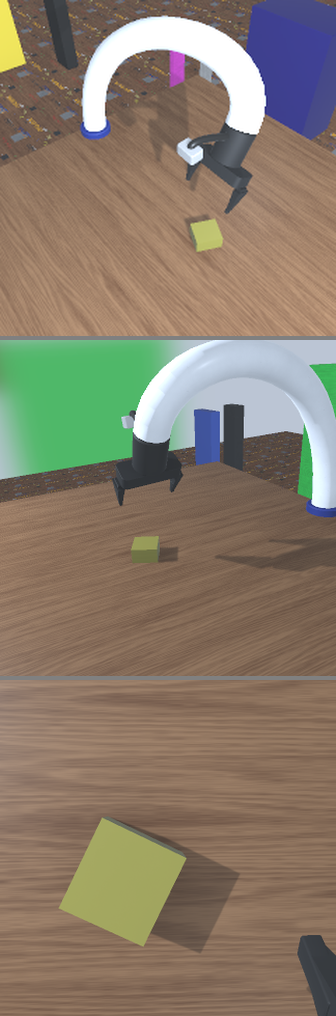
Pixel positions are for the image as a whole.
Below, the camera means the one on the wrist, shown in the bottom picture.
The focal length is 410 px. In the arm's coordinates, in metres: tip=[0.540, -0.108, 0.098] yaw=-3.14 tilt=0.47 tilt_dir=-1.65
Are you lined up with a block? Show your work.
Block: pixel (122, 880)
Going straight down, the gripper lands at: (144, 887)
Error right in the image ≈ -0.013 m
Error up in the image ≈ 0.005 m
Image right, in the arm's axes = (cos(yaw), sin(yaw)) = (cos(-3.14), sin(-3.14)) = (-1.000, -0.002)
Image up, in the arm's axes = (-sin(yaw), cos(yaw)) = (0.002, -1.000)
Move = error right × image right + error up × image up = -0.013 × (-1.000, -0.002) + 0.005 × (0.002, -1.000) = (0.013, -0.005) m
Goal = tip + move = (0.540, -0.108) + (0.013, -0.005) = (0.553, -0.113) m
Length of the move = √(0.013² + (-0.005)²) = 0.014 m
Lined up (within 0.02 m)? 0.014 < 0.02, so yes
